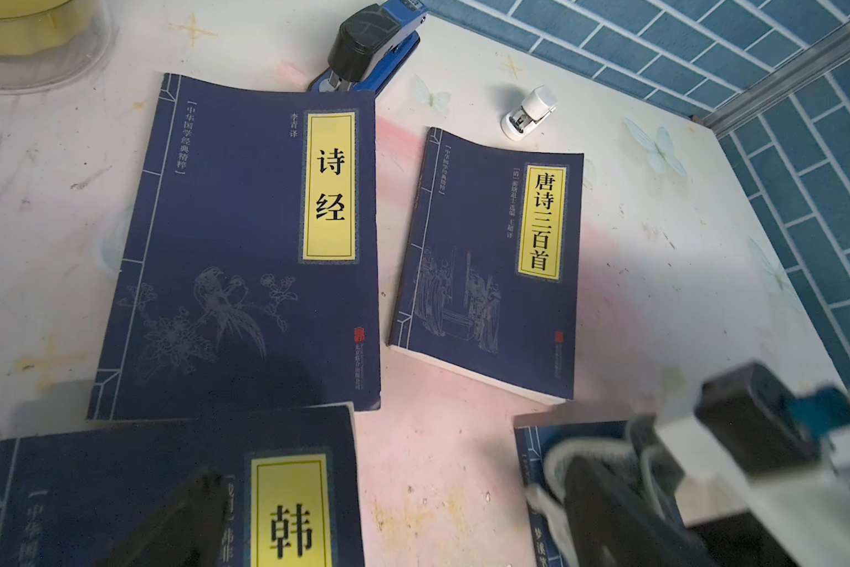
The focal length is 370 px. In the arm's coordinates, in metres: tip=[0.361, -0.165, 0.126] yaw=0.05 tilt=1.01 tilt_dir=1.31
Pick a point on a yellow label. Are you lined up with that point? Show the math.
Yellow label: pixel (291, 491)
Where the gripper would land if lowered vertically: (336, 465)
Gap right in the image ≈ -0.013 m
Gap up in the image ≈ -0.008 m
Image right, in the arm's axes = (cos(yaw), sin(yaw)) = (cos(0.05), sin(0.05)) = (0.999, 0.050)
Image up, in the arm's axes = (-sin(yaw), cos(yaw)) = (-0.050, 0.999)
Move = gap right × image right + gap up × image up = -0.013 × (0.999, 0.050) + (-0.008) × (-0.050, 0.999) = (-0.013, -0.009) m
New position = tip + move = (0.361, -0.165) + (-0.013, -0.009) = (0.348, -0.174) m
Distance to move = √((-0.013)² + (-0.009)²) = 0.016 m
Lined up (within 0.02 m)? 0.016 < 0.02, so yes
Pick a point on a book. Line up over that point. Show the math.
Book: pixel (242, 321)
Where the gripper would land if lowered vertically: (336, 465)
Gap right in the image ≈ -0.037 m
Gap up in the image ≈ 0.061 m
Image right, in the arm's axes = (cos(yaw), sin(yaw)) = (cos(0.05), sin(0.05)) = (0.999, 0.050)
Image up, in the arm's axes = (-sin(yaw), cos(yaw)) = (-0.050, 0.999)
Move = gap right × image right + gap up × image up = -0.037 × (0.999, 0.050) + 0.061 × (-0.050, 0.999) = (-0.040, 0.059) m
New position = tip + move = (0.361, -0.165) + (-0.040, 0.059) = (0.321, -0.106) m
Distance to move = √((-0.040)² + 0.059²) = 0.071 m
Lined up before moving (within 0.02 m)? 0.071 ≥ 0.02, so no
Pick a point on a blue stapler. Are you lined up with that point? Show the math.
Blue stapler: pixel (375, 44)
Where the gripper would land if lowered vertically: (336, 465)
Gap right in the image ≈ 0.011 m
Gap up in the image ≈ 0.225 m
Image right, in the arm's axes = (cos(yaw), sin(yaw)) = (cos(0.05), sin(0.05)) = (0.999, 0.050)
Image up, in the arm's axes = (-sin(yaw), cos(yaw)) = (-0.050, 0.999)
Move = gap right × image right + gap up × image up = 0.011 × (0.999, 0.050) + 0.225 × (-0.050, 0.999) = (0.000, 0.225) m
New position = tip + move = (0.361, -0.165) + (0.000, 0.225) = (0.361, 0.060) m
Distance to move = √(0.000² + 0.225²) = 0.225 m
Lined up (within 0.02 m)? 0.225 ≥ 0.02, so no
